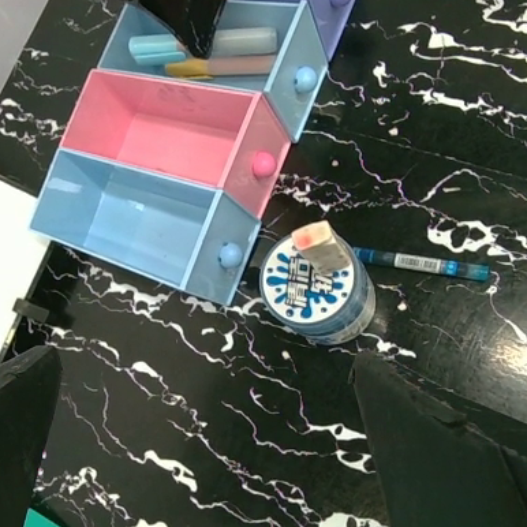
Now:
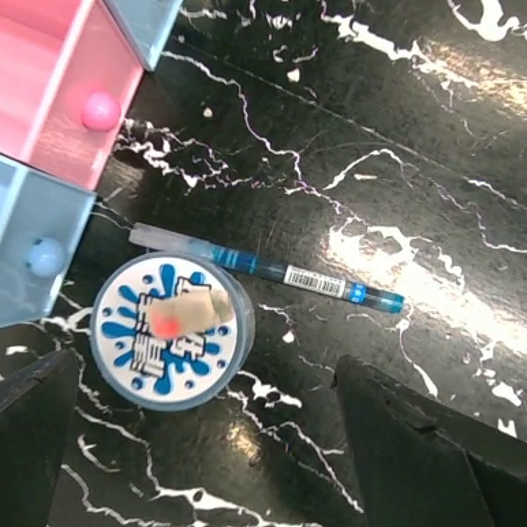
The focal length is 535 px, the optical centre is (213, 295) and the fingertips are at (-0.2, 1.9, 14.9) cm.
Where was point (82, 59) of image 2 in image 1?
[252, 133]
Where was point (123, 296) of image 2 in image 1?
[280, 260]
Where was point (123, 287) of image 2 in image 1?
[280, 254]
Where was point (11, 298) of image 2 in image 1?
[209, 280]
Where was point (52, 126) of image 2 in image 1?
[236, 169]
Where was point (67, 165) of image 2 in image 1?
[244, 197]
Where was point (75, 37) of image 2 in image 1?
[248, 119]
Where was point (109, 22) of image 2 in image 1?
[268, 110]
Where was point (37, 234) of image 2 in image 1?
[225, 239]
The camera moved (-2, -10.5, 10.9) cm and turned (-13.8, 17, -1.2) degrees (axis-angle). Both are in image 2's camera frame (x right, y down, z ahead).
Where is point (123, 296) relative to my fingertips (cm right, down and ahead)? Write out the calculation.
Match in image 1: (280, 260)
Lens distortion: small
Without the rotation = (280, 260) rotated by (13.8, -17, 1.2) degrees = (121, 124)
Shift in y = 124 - 296 = -172 px
Pixels from centre = 124 - 295 = -171 px
Depth = (focal length * move down - pixels from centre * move ahead) / shift = (535 * (-10.5) - (-171) * 10.9) / (-172) = (-5617.5 - (-1863.9)) / (-172) = -3753.6 / (-172) = 21.8 cm
Right of the camera = (x - centre x) * depth / focal length = (123 - 213) * 21.8 / 535 = -3.7 cm
Down from the camera = (y - centre y) * depth / focal length = (296 - 295) * 21.8 / 535 = 0.0 cm
From the fingertips = (right, down, depth) - fingertips = (-3.7, 0.0, 21.8) - (-0.2, 1.9, 14.9) = (-3.5, -1.9, 6.9) cm
Would closing now pinch that exact spot? no
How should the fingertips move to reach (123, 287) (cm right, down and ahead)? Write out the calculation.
Match in image 1: (280, 254)
Lens distortion: small
Without the rotation = (280, 254) rotated by (13.8, -17, 1.2) degrees = (121, 117)
Shift in y = 117 - 287 = -170 px
Pixels from centre = 117 - 295 = -178 px
Depth = (focal length * move down - pixels from centre * move ahead) / shift = (535 * (-10.5) - (-178) * 10.9) / (-170) = (-5617.5 - (-1940.2)) / (-170) = -3677.3 / (-170) = 21.6 cm
Right of the camera = (x - centre x) * depth / focal length = (123 - 213) * 21.6 / 535 = -3.6 cm
Down from the camera = (y - centre y) * depth / focal length = (287 - 295) * 21.6 / 535 = -0.3 cm
From the fingertips = (right, down, depth) - fingertips = (-3.6, -0.3, 21.6) - (-0.2, 1.9, 14.9) = (-3.4, -2.2, 6.7) cm
Would closing now pinch that exact spot? no
